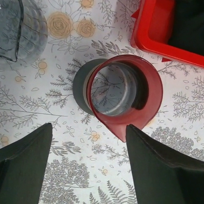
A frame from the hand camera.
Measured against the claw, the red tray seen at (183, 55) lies right.
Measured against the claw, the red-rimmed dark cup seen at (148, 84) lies right.
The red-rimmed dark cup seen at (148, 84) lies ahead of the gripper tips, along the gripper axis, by 55 mm.
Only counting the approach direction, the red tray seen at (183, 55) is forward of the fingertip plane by 113 mm.
